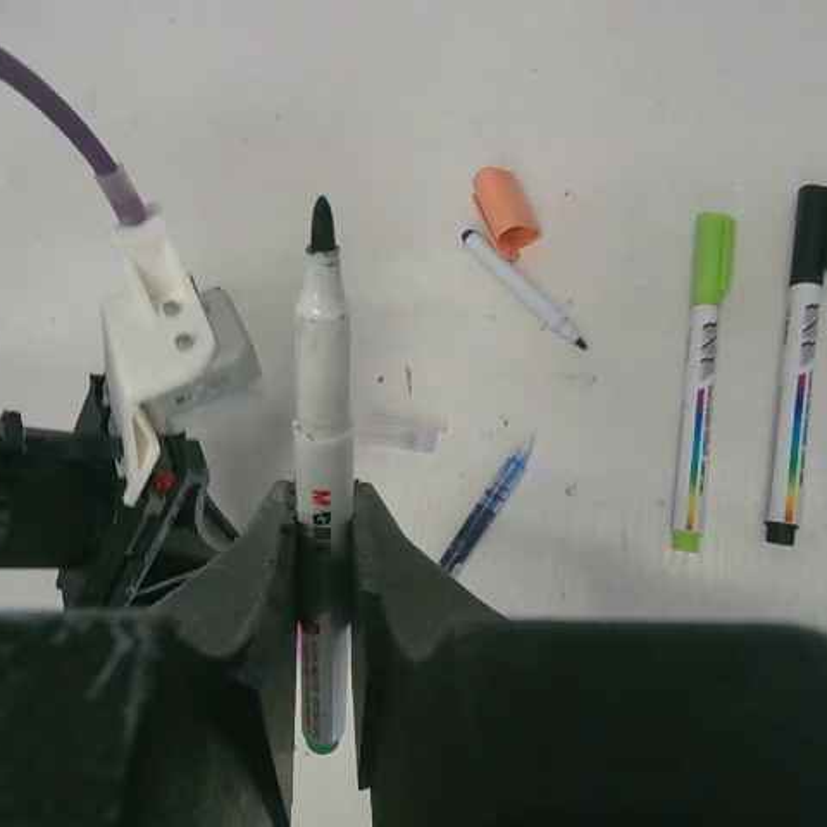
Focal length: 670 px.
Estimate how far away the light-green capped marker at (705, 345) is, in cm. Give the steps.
Actual span ~ 13.8 cm
Edges: (688, 552), (716, 214)
Span in pixels = sqrt((716 - 688)**2 + (552 - 214)**2) = 339 px
Distance = focal length * actual span / span in pixels = 670 * 13.8 / 339 = 27.3 cm
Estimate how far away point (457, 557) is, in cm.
30.4
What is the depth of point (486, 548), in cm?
30.4
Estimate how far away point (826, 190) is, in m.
0.255
